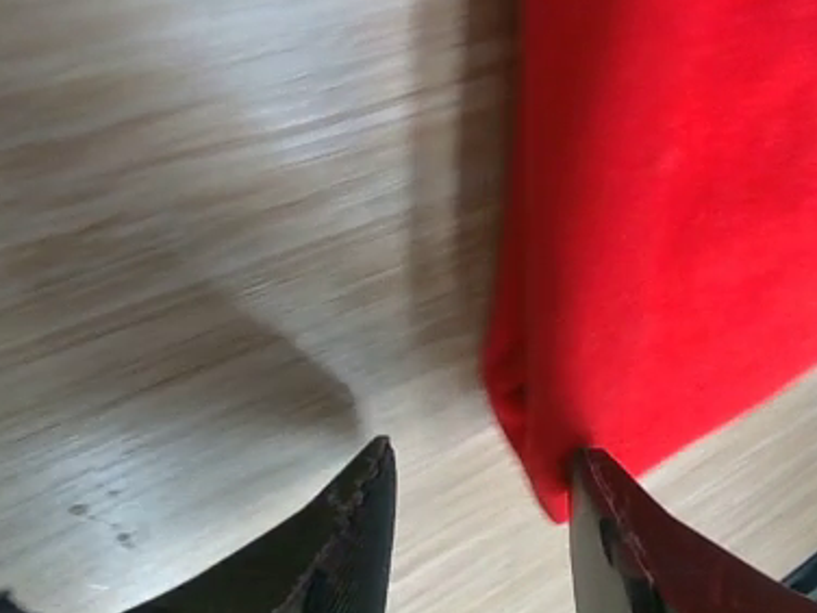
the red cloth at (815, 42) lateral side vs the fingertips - right
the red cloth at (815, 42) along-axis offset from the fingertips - 5.3 centimetres
